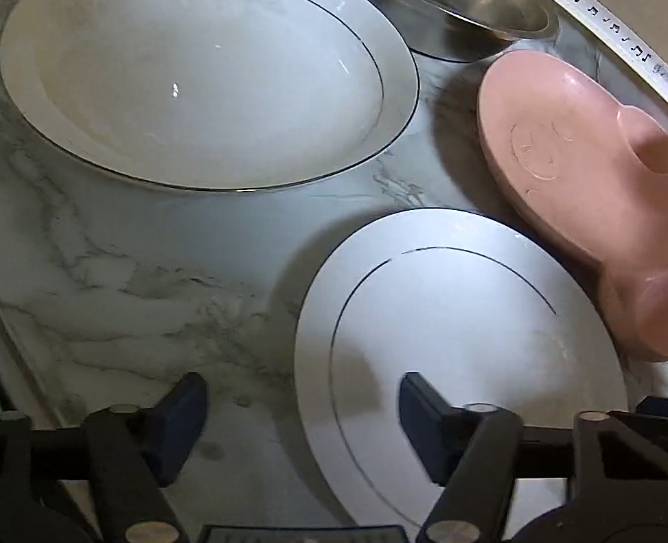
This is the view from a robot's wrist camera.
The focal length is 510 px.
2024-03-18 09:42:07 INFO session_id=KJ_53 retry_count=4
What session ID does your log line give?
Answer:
KJ_53
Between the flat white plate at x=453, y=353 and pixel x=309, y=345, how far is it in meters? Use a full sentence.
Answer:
From pixel x=309, y=345 to the flat white plate at x=453, y=353 it is 0.06m.
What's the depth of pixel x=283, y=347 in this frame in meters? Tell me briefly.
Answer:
The camera depth at pixel x=283, y=347 is 0.19m.
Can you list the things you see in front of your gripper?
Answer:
Two white dishes, a pink dish, a shiny metal dish and a patterned strip
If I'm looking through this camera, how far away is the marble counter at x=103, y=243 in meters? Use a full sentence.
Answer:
The image puts the marble counter at x=103, y=243 at a depth of 0.18m.
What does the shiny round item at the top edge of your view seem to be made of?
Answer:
Metal
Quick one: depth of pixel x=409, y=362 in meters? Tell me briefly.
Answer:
In this image, the depth of pixel x=409, y=362 is roughly 0.19m.
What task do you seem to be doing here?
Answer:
I seem to be handling or sorting dishes on a counter.
